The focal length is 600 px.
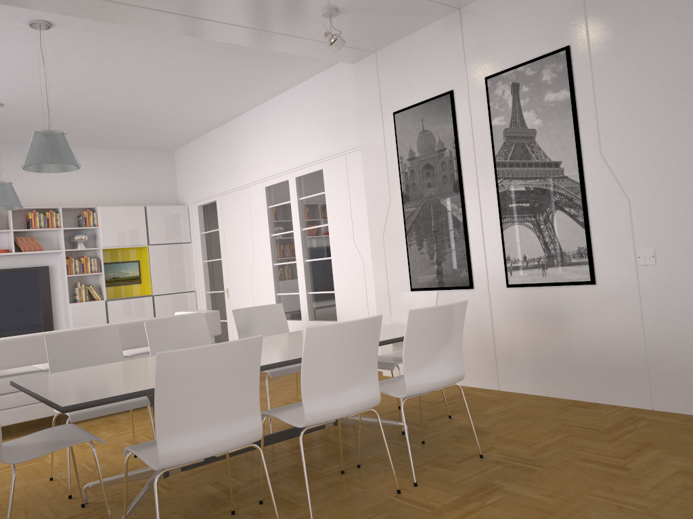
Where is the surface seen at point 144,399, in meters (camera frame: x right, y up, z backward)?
(-1.28, -0.97, -3.80)

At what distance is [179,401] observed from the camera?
7.91ft

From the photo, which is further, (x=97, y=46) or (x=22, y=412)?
(x=97, y=46)

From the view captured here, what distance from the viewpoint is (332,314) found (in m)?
7.29

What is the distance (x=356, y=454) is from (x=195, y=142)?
24.0ft

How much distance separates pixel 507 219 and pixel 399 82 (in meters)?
1.85

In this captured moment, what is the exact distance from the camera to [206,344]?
455 centimetres

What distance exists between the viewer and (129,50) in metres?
5.89

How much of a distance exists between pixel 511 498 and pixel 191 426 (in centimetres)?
156

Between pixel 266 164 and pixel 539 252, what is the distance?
14.7ft

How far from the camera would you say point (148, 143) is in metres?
9.87

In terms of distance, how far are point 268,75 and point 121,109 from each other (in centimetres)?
219

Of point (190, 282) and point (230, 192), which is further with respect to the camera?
point (190, 282)

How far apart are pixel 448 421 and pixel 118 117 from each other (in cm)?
625

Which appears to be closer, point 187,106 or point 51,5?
point 51,5

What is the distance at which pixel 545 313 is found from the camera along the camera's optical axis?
4739 mm

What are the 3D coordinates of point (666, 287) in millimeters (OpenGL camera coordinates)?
(2133, -271, -4002)

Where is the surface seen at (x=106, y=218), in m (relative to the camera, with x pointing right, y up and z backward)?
(-3.76, 0.44, -9.41)

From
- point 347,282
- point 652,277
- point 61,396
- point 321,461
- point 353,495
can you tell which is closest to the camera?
point 61,396

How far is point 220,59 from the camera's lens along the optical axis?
20.9 feet

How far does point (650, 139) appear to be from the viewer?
4030 millimetres

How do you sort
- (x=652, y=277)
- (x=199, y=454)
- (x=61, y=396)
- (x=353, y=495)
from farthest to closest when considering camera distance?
(x=652, y=277), (x=353, y=495), (x=61, y=396), (x=199, y=454)

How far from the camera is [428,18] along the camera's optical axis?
537cm
